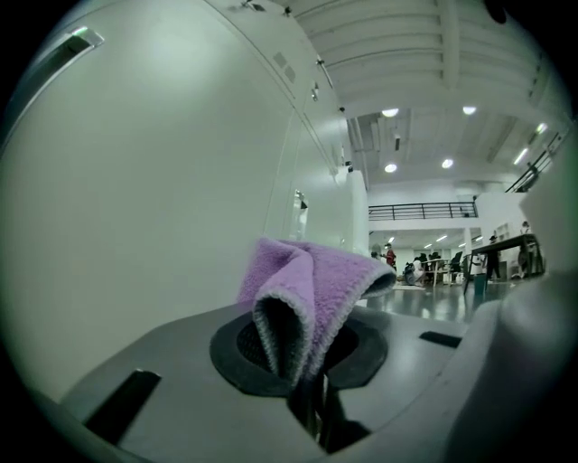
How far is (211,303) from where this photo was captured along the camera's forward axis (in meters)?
0.08

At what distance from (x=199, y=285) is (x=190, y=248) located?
26mm

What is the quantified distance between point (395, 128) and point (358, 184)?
16.347 ft

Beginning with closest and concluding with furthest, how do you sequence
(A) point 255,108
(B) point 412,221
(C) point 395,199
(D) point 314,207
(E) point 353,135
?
(A) point 255,108 → (D) point 314,207 → (E) point 353,135 → (B) point 412,221 → (C) point 395,199

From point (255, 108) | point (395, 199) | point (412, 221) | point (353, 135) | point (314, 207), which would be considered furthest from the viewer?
point (395, 199)

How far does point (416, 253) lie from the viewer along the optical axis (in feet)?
15.86

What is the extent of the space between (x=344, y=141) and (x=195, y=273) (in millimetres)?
808

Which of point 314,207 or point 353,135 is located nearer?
point 314,207

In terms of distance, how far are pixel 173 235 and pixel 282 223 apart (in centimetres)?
10.9

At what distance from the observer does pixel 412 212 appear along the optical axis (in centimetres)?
507.3

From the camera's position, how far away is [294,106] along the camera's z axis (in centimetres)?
18.9

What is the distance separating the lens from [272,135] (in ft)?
0.46

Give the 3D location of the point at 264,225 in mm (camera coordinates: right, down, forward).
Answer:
(-26, -5, 132)

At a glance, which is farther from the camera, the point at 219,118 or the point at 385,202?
the point at 385,202

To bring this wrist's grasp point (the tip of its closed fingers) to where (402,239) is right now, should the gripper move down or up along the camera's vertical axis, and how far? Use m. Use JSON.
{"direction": "down", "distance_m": 0.356}

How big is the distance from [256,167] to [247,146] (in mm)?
22

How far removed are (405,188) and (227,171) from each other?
7840 mm

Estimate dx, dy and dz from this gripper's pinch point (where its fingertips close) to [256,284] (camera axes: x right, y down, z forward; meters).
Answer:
(-0.040, -0.004, 0.008)

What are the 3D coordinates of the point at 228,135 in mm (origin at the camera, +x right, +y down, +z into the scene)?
(-52, -79, 94)

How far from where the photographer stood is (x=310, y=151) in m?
0.23

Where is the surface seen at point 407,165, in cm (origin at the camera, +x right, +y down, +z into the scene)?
(491.6, -271.8, 437.9)

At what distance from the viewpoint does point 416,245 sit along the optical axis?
15.914 feet

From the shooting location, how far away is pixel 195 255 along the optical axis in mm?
77

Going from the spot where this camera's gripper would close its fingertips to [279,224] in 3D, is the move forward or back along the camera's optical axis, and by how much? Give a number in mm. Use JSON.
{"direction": "forward", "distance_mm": 43}

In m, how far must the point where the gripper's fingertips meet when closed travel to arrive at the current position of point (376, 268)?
0.07

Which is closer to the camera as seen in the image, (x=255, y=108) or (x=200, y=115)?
(x=200, y=115)

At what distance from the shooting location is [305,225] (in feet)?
0.68
